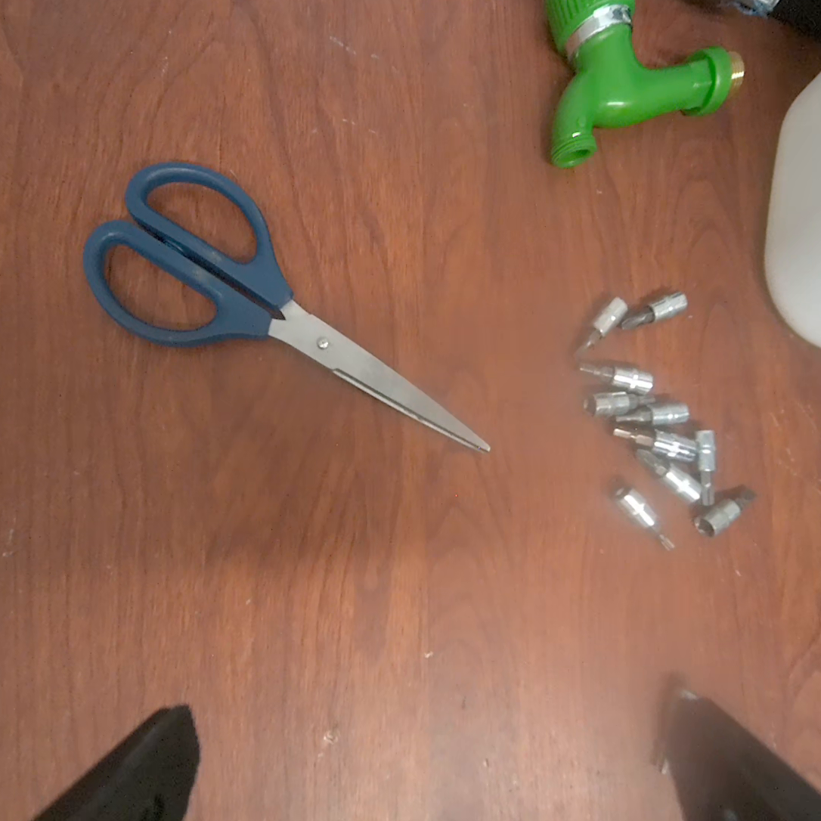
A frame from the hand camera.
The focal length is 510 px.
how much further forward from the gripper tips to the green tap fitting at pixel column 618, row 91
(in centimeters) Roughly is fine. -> 21 cm more.
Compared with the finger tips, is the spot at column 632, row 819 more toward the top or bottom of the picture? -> The spot at column 632, row 819 is nearer the bottom of the picture than the finger tips.
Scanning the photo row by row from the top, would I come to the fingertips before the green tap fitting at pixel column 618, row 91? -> No.
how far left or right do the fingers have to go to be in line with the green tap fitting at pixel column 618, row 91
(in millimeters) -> For the green tap fitting at pixel column 618, row 91: 81 mm to the right.
